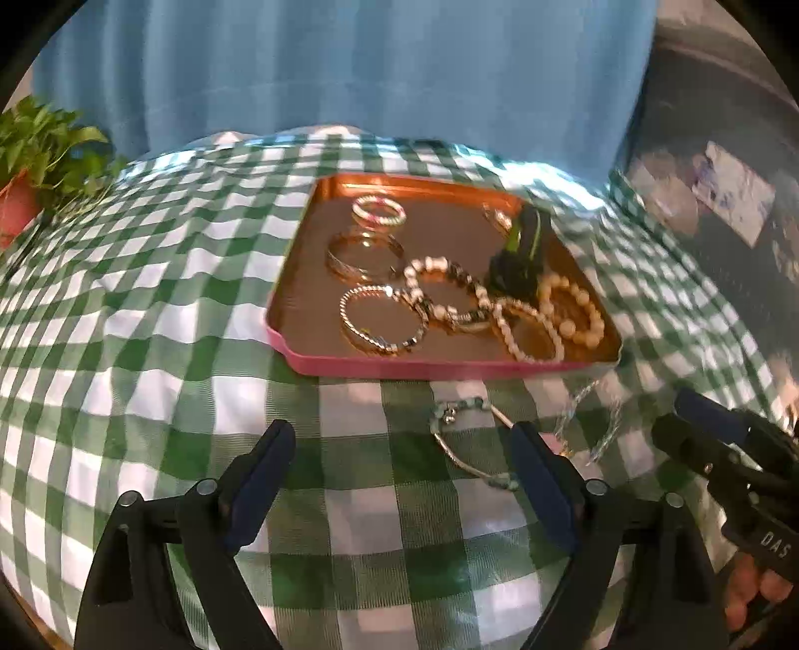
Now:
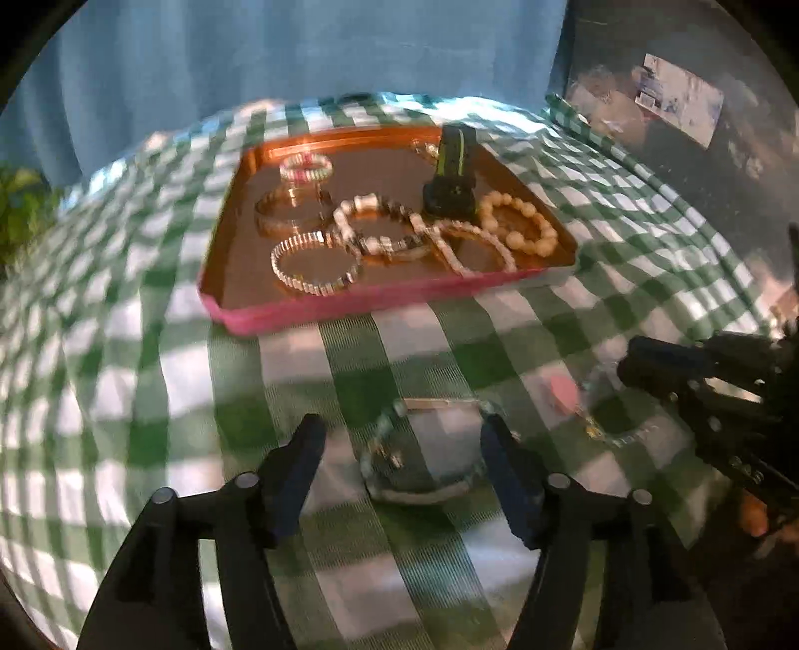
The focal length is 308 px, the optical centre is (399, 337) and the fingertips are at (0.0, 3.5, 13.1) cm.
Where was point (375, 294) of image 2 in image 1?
[436, 363]
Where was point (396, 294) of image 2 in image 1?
[455, 366]
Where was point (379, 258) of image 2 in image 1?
[443, 324]
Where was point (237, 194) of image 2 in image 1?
[309, 222]
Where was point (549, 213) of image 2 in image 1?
[600, 303]
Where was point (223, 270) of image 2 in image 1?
[288, 300]
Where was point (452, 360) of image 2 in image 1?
[497, 439]
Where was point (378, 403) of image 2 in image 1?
[426, 469]
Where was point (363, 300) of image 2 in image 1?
[424, 366]
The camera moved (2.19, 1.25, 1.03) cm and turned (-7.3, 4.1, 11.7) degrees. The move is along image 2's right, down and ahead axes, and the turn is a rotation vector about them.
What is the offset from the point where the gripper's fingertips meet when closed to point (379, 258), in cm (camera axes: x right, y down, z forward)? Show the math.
Same point in image 1: (443, 324)
Lens distortion: small
Without the rotation = (443, 324) rotated by (7.3, -4.1, -11.7) degrees = (414, 278)
Shift in x = 414 - 379 = 35 px
Pixels from centre = 414 - 399 = 15 px
Depth = (focal length * move right - pixels from centre * move ahead) / shift = (308 * 2.19 - 15 * 1.03) / 35 = (674.52 - 15.45) / 35 = 659.07 / 35 = 18.8 cm
Right of the camera ≈ -1.3 cm
Down from the camera ≈ -5.0 cm
From the fingertips = (right, down, depth) - fingertips = (-1.3, -5.0, 18.8) - (0.0, 3.5, 13.1) = (-1.3, -8.5, 5.7) cm
Is that point where the fingertips would close? no
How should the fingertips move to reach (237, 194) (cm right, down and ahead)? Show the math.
Same point in image 1: (309, 222)
Lens distortion: too large to triangulate
Depth by eye ≈ 21.3 cm
Right of the camera ≈ -13.7 cm
Down from the camera ≈ -12.1 cm
From the fingertips = (right, down, depth) - fingertips = (-13.7, -12.1, 21.3) - (0.0, 3.5, 13.1) = (-13.7, -15.6, 8.2) cm
Is that point where the fingertips would close? no
